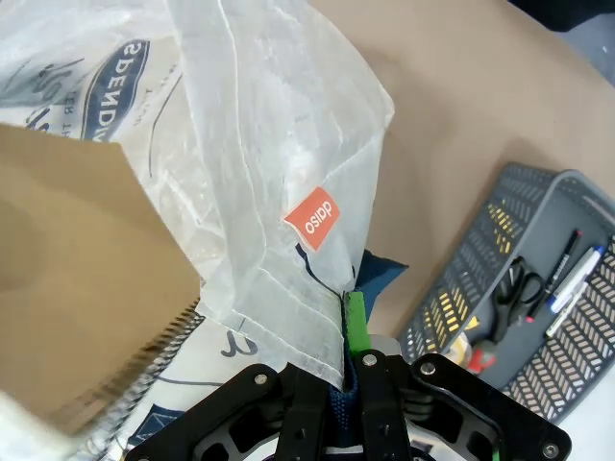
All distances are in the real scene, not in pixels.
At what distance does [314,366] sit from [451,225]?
0.291 m

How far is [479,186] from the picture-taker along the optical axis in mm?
320

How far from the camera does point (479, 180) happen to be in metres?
0.318

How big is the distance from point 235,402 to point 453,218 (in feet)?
1.008

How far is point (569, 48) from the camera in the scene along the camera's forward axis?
25.3cm

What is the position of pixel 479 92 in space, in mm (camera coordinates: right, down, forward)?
(174, -144, 292)

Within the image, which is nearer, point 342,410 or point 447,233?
point 342,410

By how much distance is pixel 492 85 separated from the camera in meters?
0.287

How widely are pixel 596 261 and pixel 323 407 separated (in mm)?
402

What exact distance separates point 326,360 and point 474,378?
0.043 metres

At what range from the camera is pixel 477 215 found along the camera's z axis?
0.324 meters

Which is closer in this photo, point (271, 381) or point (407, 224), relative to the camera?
point (271, 381)

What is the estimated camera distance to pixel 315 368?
0.294ft

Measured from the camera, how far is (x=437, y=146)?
0.316 meters

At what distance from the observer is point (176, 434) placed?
0.074 m

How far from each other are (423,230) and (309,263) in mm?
255

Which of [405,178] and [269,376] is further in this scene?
[405,178]

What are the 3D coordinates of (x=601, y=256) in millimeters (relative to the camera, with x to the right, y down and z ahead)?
(349, 19, 303)

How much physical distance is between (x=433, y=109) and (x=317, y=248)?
254 millimetres

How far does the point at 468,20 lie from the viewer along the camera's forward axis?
27.0 centimetres

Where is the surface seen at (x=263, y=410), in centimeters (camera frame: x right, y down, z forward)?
(-1.1, 4.7, 8.9)
